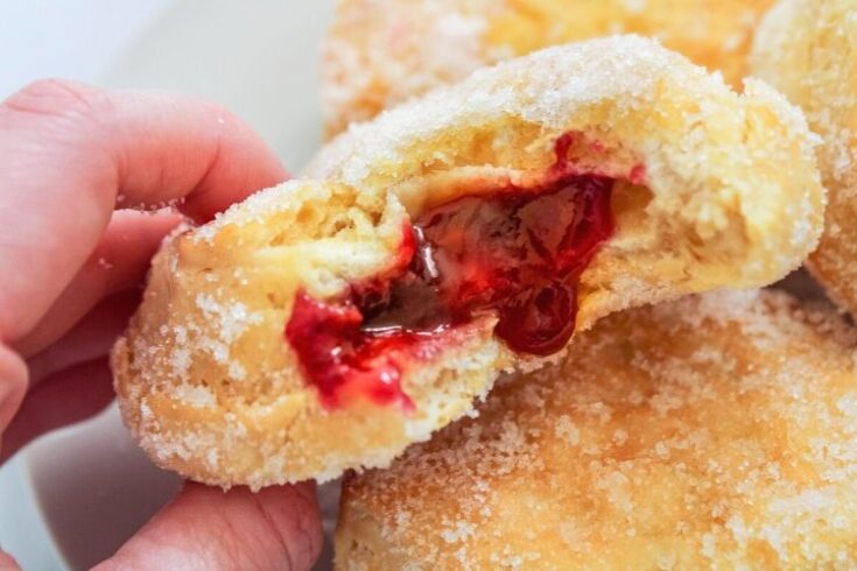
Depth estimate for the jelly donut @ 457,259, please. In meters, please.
About 0.185 m
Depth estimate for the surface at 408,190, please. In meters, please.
About 0.185 m
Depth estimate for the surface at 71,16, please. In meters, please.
About 0.254 m
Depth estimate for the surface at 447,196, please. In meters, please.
About 0.186 m
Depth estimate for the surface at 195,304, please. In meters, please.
About 0.180 m
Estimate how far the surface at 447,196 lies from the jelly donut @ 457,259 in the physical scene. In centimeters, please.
About 0.8 cm
